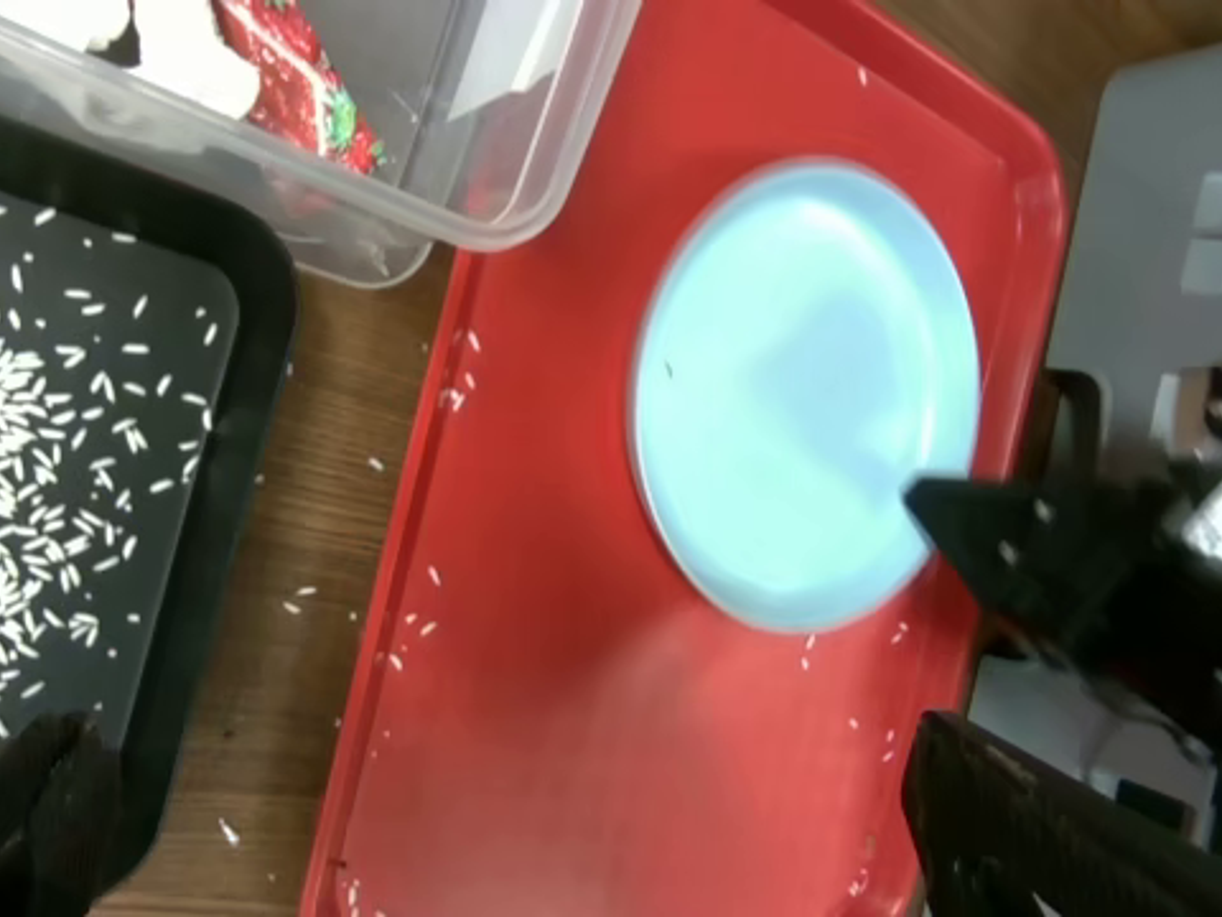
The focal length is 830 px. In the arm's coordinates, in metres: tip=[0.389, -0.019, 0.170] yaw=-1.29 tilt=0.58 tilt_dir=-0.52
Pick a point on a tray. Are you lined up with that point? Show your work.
Tray: at (619, 755)
Going straight down, the gripper lands at: (259, 531)
Gap right in the image ≈ 0.137 m
Gap up in the image ≈ -0.097 m
Image right, in the arm's axes = (cos(yaw), sin(yaw)) = (cos(-1.29), sin(-1.29)) = (0.277, -0.961)
Image up, in the arm's axes = (-sin(yaw), cos(yaw)) = (0.961, 0.277)
Move = gap right × image right + gap up × image up = 0.137 × (0.277, -0.961) + (-0.097) × (0.961, 0.277) = (-0.055, -0.159) m
Target = tip + move = (0.389, -0.019) + (-0.055, -0.159) = (0.334, -0.178) m
Distance to move = √((-0.055)² + (-0.159)²) = 0.168 m
Lined up (within 0.02 m)? 0.168 ≥ 0.02, so no
